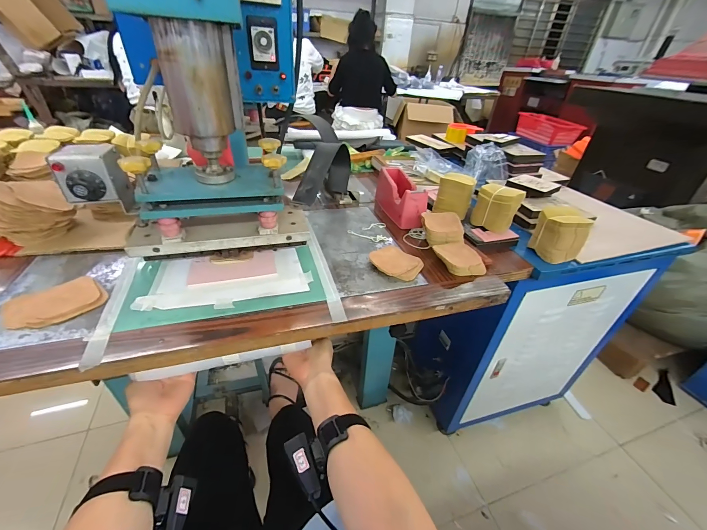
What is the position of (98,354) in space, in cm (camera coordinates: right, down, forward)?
(-34.2, 12.0, 40.7)

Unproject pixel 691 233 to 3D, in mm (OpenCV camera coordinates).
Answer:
(1344, -128, 1217)

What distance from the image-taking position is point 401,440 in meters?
1.099

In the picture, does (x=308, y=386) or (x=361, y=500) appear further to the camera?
(x=308, y=386)

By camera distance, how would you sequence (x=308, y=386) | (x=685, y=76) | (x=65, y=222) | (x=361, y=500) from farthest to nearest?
(x=685, y=76)
(x=65, y=222)
(x=308, y=386)
(x=361, y=500)

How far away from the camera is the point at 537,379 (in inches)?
38.54

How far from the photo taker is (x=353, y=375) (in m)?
1.282

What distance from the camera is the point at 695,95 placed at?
1.406 meters

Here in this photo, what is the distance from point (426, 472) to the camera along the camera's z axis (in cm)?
101.6

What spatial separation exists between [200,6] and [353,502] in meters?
0.581

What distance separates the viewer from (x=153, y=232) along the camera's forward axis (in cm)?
52.9

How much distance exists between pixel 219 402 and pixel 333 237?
82.5cm

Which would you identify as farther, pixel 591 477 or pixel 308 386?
pixel 591 477

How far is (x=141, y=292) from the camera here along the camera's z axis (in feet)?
1.655

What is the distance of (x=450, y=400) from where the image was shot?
1013 millimetres

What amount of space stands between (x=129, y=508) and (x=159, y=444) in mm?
85

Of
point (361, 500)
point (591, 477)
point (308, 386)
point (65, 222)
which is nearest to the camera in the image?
point (361, 500)

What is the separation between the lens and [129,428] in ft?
1.239

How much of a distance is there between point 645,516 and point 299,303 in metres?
1.389

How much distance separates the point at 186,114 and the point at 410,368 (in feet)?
3.393

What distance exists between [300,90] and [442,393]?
211.4cm

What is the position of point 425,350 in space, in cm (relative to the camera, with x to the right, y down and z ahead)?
(25.5, 29.9, 107.0)

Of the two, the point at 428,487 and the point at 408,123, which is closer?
the point at 428,487
